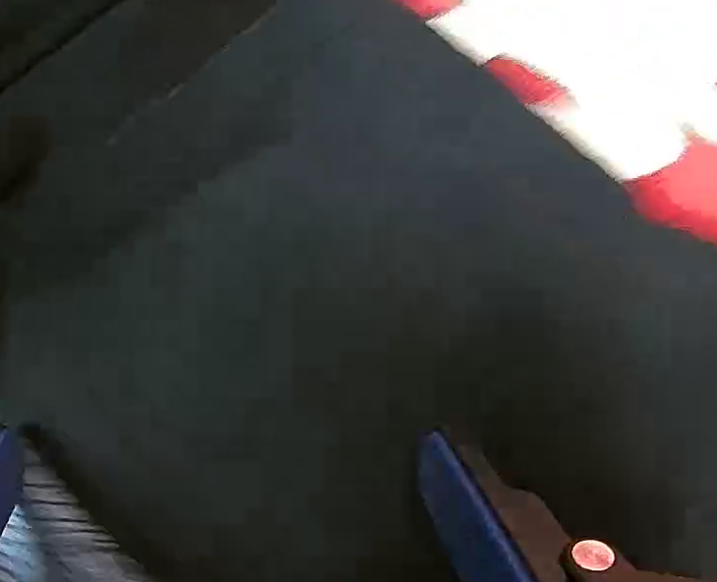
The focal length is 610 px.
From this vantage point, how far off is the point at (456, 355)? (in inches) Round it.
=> around 5 in
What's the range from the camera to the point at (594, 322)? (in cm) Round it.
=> around 13 cm
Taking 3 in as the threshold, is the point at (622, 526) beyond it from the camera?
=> yes
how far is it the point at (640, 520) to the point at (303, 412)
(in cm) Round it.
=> around 7 cm
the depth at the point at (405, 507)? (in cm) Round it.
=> around 11 cm
